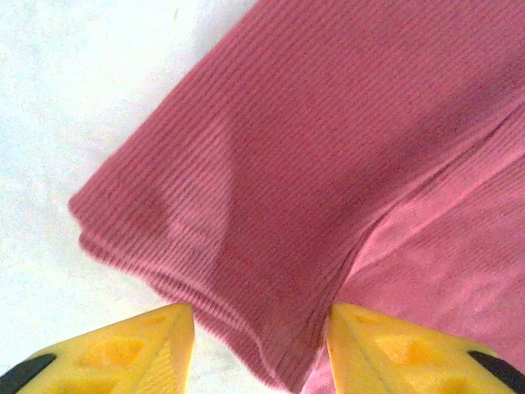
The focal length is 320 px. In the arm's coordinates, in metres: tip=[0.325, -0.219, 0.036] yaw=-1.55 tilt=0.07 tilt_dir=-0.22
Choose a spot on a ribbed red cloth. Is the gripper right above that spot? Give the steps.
Ribbed red cloth: pixel (343, 126)
Going straight down, the gripper lands at: (259, 295)
Error right in the image ≈ 0.023 m
Error up in the image ≈ 0.053 m
Image right, in the arm's axes = (cos(yaw), sin(yaw)) = (cos(-1.55), sin(-1.55)) = (0.021, -1.000)
Image up, in the arm's axes = (-sin(yaw), cos(yaw)) = (1.000, 0.021)
Move = error right · image right + error up · image up = 0.023 · (0.021, -1.000) + 0.053 · (1.000, 0.021) = (0.053, -0.022) m
New position = tip + move = (0.325, -0.219) + (0.053, -0.022) = (0.378, -0.241) m
Distance to move = √(0.053² + (-0.022)²) = 0.057 m
Lined up (within 0.02 m)? 0.057 ≥ 0.02, so no
